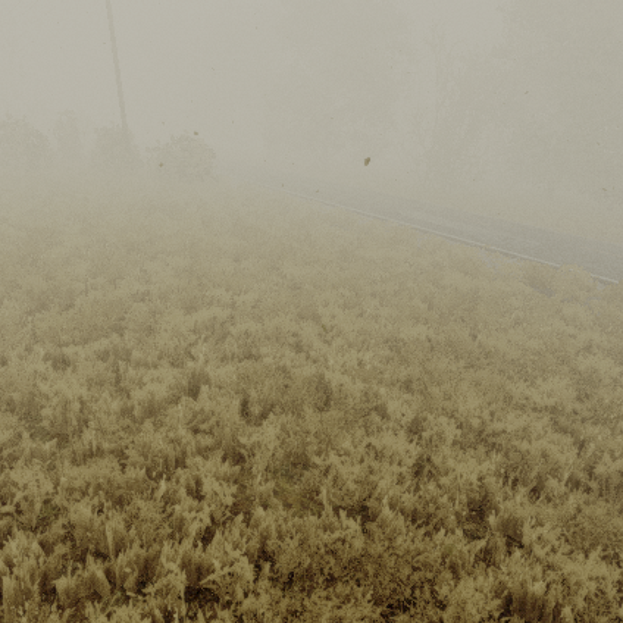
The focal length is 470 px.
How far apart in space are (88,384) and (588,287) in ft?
41.8

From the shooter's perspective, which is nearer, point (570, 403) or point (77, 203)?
point (570, 403)

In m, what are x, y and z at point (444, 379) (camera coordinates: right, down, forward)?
(1.72, 0.87, 6.68)

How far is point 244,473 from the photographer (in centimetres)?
533

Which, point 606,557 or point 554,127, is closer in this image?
point 606,557

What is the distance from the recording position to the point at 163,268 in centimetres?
1057

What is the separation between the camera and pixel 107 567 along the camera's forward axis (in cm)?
388

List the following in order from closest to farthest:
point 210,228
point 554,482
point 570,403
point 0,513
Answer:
point 0,513 → point 554,482 → point 570,403 → point 210,228

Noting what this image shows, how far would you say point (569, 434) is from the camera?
633cm

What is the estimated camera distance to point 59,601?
369 centimetres

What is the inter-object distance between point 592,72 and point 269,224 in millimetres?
22532

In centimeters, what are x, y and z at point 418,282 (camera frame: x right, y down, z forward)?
(256, -77, 1211)

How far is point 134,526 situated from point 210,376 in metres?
2.56

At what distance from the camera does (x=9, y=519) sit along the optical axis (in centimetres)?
400

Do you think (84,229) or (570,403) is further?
(84,229)

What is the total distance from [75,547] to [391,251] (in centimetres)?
1154

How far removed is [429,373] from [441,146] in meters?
27.5

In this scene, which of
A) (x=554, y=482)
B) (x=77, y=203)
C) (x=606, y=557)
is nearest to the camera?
(x=606, y=557)

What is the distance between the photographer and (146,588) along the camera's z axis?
3.62m

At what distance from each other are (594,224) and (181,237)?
21.4 metres

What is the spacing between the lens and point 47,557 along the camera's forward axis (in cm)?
391

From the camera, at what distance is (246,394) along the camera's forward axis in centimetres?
651
